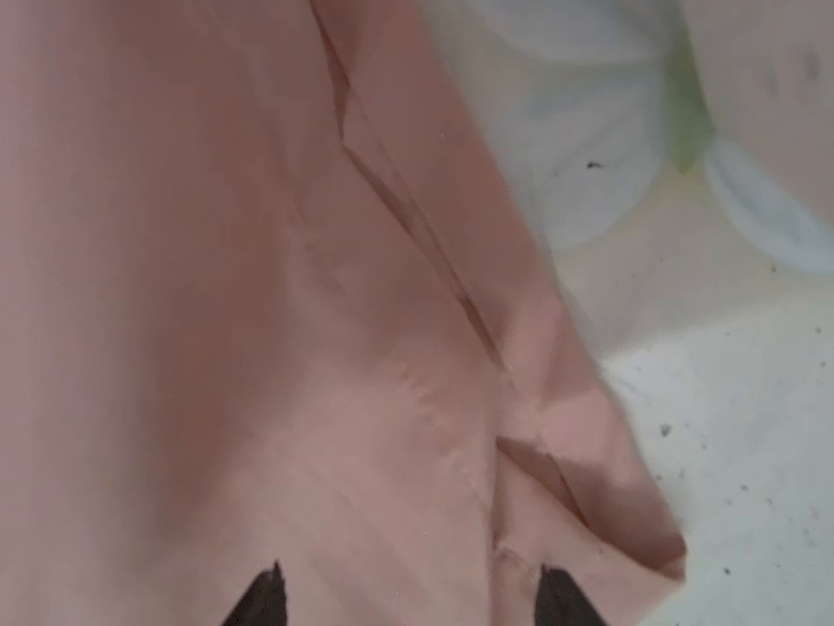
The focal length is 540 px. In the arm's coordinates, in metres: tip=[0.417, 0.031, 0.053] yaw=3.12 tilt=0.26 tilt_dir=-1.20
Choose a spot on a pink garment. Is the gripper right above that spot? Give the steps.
Pink garment: pixel (115, 318)
Going straight down, the gripper lands at: (422, 468)
Offset right in the image ~ -0.074 m
Offset up in the image ~ 0.035 m
Image right, in the arm's axes = (cos(yaw), sin(yaw)) = (cos(3.12), sin(3.12)) = (-1.000, 0.022)
Image up, in the arm's axes = (-sin(yaw), cos(yaw)) = (-0.022, -1.000)
Move = offset right * image right + offset up * image up = -0.074 * (-1.000, 0.022) + 0.035 * (-0.022, -1.000) = (0.073, -0.037) m
New position = tip + move = (0.417, 0.031) + (0.073, -0.037) = (0.490, -0.006) m
Length of the move = sqrt(0.073**2 + (-0.037)**2) = 0.082 m
Lined up (within 0.02 m)? 0.082 >= 0.02, so no
